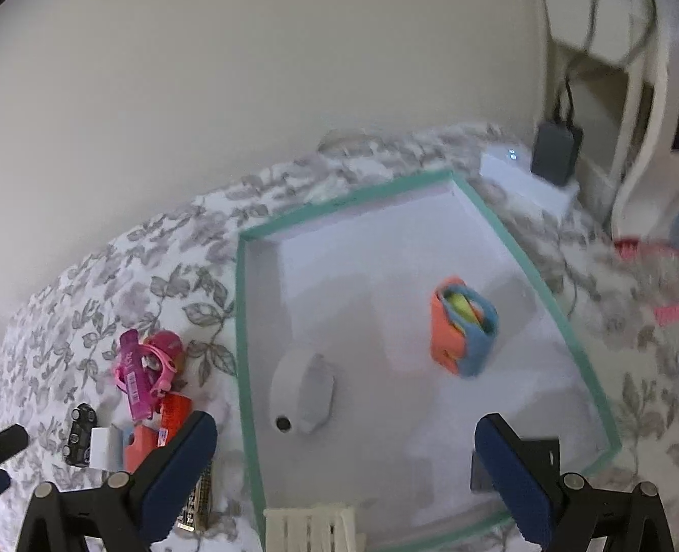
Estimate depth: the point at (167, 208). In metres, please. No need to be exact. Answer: 0.48 metres
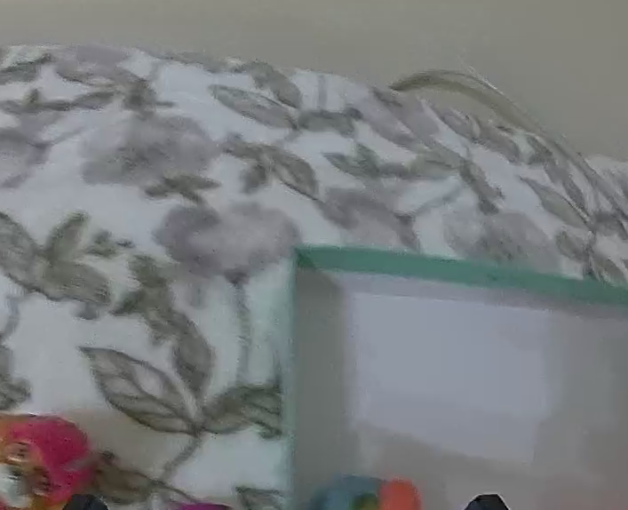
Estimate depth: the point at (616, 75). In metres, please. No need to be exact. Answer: 0.39 metres
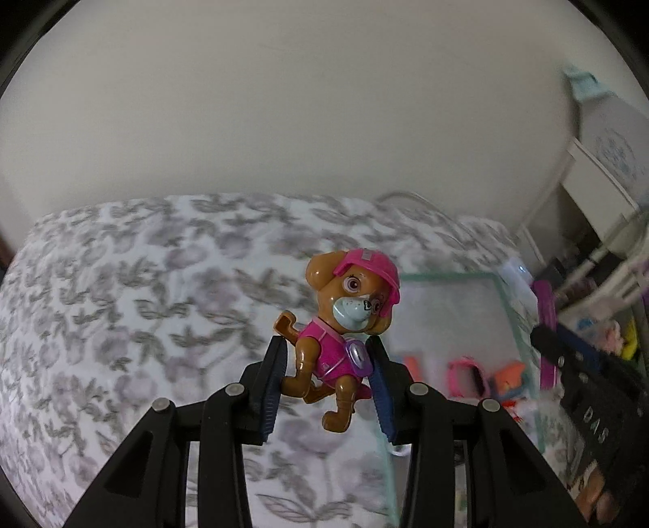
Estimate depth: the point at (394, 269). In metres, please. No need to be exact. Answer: 0.11 metres
